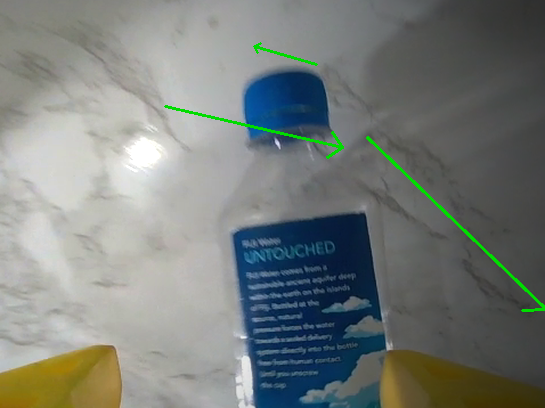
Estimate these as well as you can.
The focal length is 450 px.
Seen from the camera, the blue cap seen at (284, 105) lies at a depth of 0.14 meters.
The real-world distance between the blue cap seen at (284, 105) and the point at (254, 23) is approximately 0.08 meters.
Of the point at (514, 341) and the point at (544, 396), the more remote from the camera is the point at (514, 341).
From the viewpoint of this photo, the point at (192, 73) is 0.20 meters away.
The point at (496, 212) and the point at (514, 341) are 0.05 meters apart.
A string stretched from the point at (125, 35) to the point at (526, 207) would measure 0.19 meters.
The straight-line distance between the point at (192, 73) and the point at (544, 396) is 0.18 meters.
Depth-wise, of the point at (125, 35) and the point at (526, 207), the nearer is the point at (526, 207).
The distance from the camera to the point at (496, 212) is 0.18 meters.
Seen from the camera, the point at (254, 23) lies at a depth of 0.20 meters.
